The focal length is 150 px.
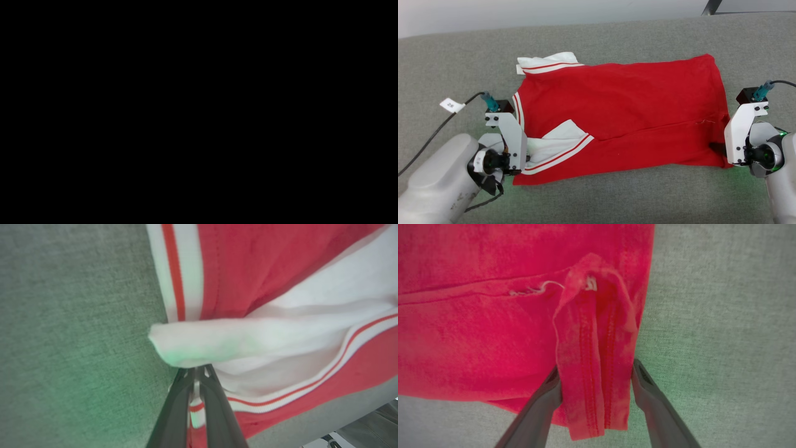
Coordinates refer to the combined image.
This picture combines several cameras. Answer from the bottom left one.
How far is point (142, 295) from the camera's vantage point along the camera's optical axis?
6.4 centimetres

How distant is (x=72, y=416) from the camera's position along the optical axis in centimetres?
7.8

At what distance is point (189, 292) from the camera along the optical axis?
0.068 meters

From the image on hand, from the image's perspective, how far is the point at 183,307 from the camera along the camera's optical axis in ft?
0.230

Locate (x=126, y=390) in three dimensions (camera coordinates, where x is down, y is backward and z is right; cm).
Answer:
(2.5, -8.0, -3.9)

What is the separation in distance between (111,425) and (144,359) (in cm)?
4.9

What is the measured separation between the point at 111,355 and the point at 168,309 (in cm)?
3.4

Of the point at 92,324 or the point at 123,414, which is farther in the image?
the point at 123,414

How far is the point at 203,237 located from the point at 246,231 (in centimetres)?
1.9

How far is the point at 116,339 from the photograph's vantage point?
68 mm

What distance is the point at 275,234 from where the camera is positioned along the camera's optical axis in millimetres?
65

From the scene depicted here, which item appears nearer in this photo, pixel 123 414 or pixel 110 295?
pixel 110 295

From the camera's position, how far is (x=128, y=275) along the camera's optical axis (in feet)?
0.197

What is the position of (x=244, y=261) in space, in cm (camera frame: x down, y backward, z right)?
(-3.7, -6.9, 2.1)

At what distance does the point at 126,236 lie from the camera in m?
0.055

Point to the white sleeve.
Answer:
[249,339]

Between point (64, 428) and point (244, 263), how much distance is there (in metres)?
0.128
